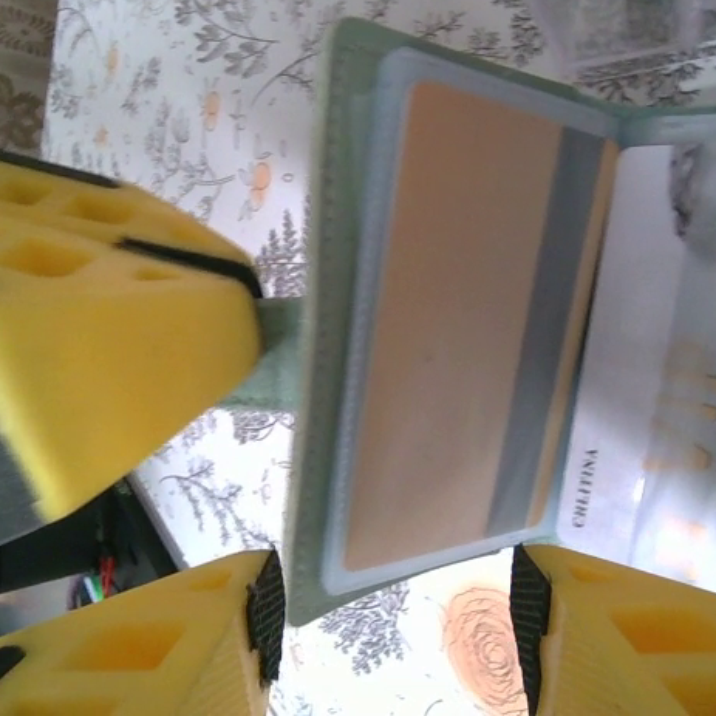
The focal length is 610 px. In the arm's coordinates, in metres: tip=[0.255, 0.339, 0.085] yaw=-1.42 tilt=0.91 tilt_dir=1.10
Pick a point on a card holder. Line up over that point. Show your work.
Card holder: at (333, 190)
Going straight down, the gripper lands at: (581, 511)
Offset right in the image ≈ 0.000 m
Offset up in the image ≈ 0.058 m
Image right, in the arm's axes = (cos(yaw), sin(yaw)) = (cos(-1.42), sin(-1.42)) = (0.150, -0.989)
Image up, in the arm's axes = (-sin(yaw), cos(yaw)) = (0.989, 0.150)
Move = offset right * image right + offset up * image up = 0.000 * (0.150, -0.989) + 0.058 * (0.989, 0.150) = (0.057, 0.009) m
Target = tip + move = (0.255, 0.339) + (0.057, 0.009) = (0.312, 0.348) m
Length of the move = sqrt(0.057^2 + 0.009^2) = 0.058 m
Lined up before the move (within 0.02 m)? 0.058 >= 0.02, so no
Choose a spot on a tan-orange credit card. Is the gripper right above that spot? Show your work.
Tan-orange credit card: at (449, 314)
Going straight down, the gripper lands at: (581, 511)
Offset right in the image ≈ 0.000 m
Offset up in the image ≈ 0.040 m
Image right, in the arm's axes = (cos(yaw), sin(yaw)) = (cos(-1.42), sin(-1.42)) = (0.150, -0.989)
Image up, in the arm's axes = (-sin(yaw), cos(yaw)) = (0.989, 0.150)
Move = offset right * image right + offset up * image up = 0.000 * (0.150, -0.989) + 0.040 * (0.989, 0.150) = (0.040, 0.006) m
Target = tip + move = (0.255, 0.339) + (0.040, 0.006) = (0.295, 0.345) m
Length of the move = sqrt(0.040^2 + 0.006^2) = 0.040 m
Lined up (within 0.02 m)? 0.040 >= 0.02, so no
